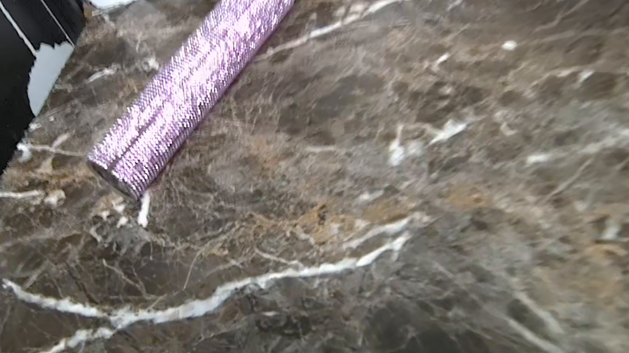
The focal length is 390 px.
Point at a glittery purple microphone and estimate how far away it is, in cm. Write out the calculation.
Pixel: (200, 75)
Opposite edges: (190, 36), (238, 75)
Span in pixels = √((238 - 190)² + (75 - 36)²) = 62 px
Actual span ≈ 3.8 cm
Depth = focal length · actual span / span in pixels = 390 · 3.8 / 62 = 23.9 cm
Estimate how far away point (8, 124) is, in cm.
36.4
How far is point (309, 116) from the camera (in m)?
0.240
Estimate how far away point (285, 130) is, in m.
0.238
